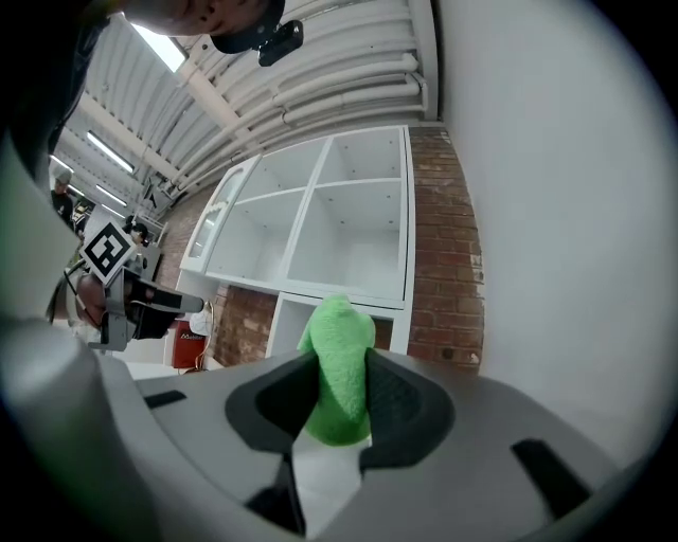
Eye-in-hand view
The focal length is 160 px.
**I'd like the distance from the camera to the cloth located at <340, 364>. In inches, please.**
Close to 3.5 in.

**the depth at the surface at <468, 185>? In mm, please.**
Roughly 616 mm.

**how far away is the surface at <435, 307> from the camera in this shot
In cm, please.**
Around 52.3 cm.

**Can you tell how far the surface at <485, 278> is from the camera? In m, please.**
It's roughly 0.480 m from the lens.

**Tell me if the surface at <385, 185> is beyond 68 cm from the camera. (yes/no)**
No

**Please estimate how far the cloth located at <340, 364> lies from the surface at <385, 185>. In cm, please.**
Best guess: 44.2 cm.

